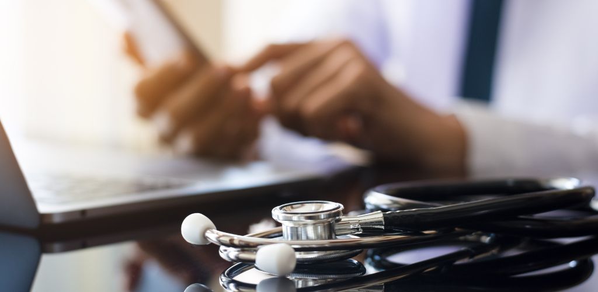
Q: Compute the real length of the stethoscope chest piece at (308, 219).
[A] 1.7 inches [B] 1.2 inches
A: [A]
